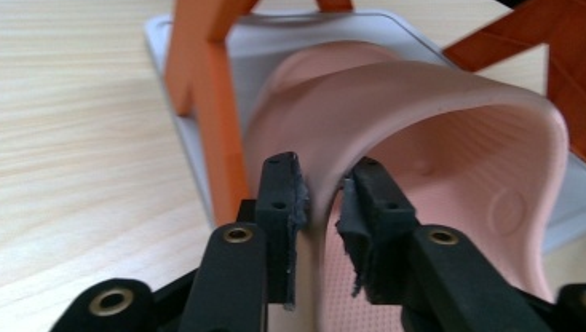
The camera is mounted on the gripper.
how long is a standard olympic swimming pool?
50 metres
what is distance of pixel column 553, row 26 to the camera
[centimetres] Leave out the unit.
22.5
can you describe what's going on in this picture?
a black two-fingered gripper is reaching down around the edge of a pink item that looks like a slipper. the item sits on a pale grey base with orange frame pieces around it, and everything is on a light wood-grain surface.
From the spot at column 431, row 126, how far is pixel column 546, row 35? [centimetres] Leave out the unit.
13.9
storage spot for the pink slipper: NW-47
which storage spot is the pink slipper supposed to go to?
the pink slipper goes to storage spot NW-47.
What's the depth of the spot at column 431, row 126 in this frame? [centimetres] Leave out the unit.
16.5
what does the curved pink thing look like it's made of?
soft rubber or foam
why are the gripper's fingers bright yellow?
they aren't yellow, the gripper's fingers are black.
